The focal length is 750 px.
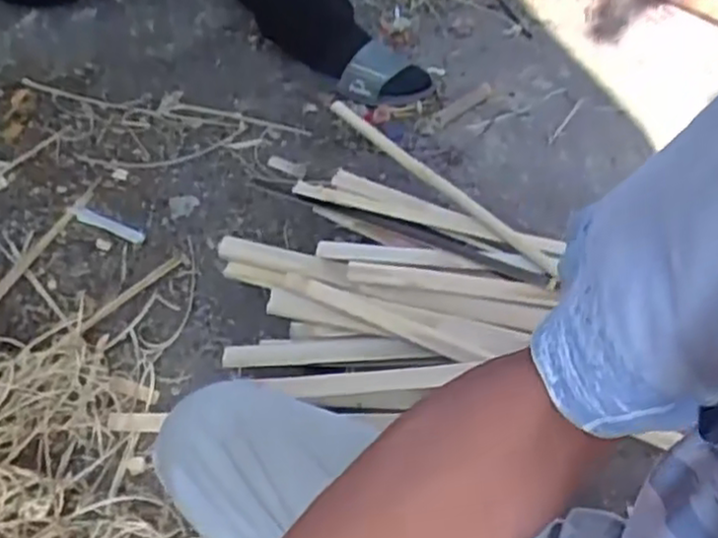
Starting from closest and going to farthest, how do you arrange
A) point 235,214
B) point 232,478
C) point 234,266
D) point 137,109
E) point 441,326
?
point 232,478
point 441,326
point 234,266
point 235,214
point 137,109

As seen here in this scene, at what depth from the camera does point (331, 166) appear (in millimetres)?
1262

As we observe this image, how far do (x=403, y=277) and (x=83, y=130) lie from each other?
719 mm

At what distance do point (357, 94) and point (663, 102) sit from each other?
1.729ft

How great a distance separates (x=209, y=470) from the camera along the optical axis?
0.61 m

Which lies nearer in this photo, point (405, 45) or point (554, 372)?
point (554, 372)

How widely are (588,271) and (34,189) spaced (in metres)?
1.11

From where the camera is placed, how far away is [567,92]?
1.29m

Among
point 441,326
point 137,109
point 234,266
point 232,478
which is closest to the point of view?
point 232,478

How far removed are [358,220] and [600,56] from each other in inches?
24.82

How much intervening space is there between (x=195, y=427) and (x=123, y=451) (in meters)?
0.39

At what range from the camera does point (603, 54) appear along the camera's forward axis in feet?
4.45

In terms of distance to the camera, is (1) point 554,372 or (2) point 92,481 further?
(2) point 92,481

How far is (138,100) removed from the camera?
1.39m

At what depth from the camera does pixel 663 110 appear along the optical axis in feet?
4.10

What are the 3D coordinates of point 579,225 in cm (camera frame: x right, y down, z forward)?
(12.0, -2.4, 40.0)

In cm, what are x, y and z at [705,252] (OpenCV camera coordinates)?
(13.8, -0.6, 29.1)

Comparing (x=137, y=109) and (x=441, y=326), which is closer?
(x=441, y=326)

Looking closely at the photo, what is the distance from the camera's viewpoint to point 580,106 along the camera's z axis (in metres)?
1.26

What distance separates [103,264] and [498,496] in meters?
0.98

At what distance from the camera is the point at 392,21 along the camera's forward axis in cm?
151.7

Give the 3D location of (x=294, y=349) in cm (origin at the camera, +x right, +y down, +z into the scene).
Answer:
(-8.4, 10.5, 98.4)

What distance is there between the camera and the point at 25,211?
3.998 feet
